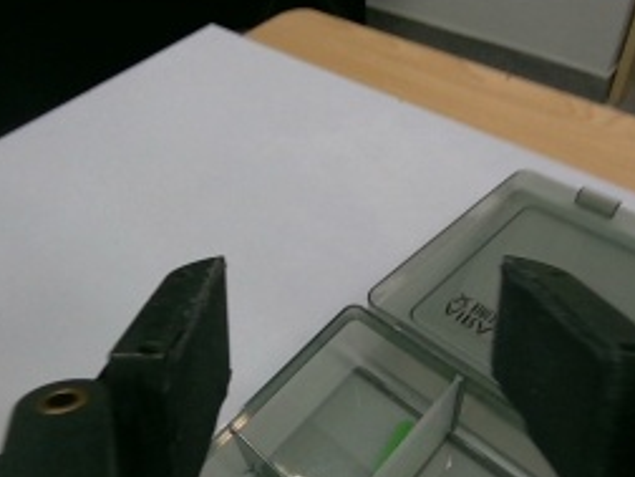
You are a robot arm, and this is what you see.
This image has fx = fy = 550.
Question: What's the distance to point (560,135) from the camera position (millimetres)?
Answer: 354 mm

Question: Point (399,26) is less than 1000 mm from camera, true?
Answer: no

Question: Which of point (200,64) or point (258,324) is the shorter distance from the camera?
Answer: point (258,324)

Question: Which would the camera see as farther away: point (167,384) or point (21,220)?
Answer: point (21,220)

